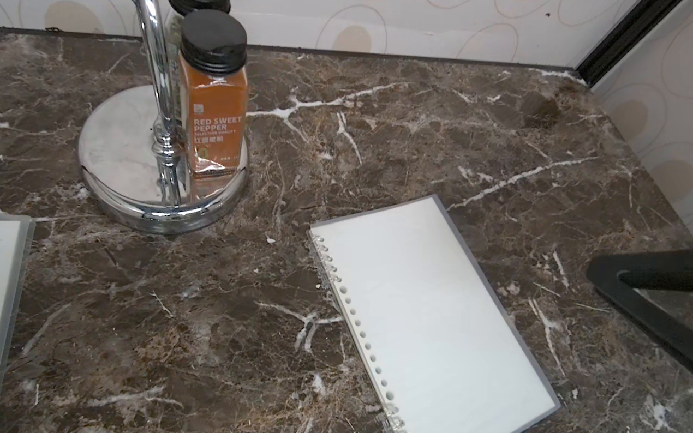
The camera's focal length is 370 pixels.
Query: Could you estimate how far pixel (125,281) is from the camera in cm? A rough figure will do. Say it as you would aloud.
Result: Twenty-six centimetres
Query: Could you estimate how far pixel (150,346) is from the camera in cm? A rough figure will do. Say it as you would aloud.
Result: Twenty-four centimetres
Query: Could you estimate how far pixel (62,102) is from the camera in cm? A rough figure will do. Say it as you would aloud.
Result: Thirty-two centimetres
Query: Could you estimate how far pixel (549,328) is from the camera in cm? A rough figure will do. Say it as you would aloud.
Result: Thirty-seven centimetres
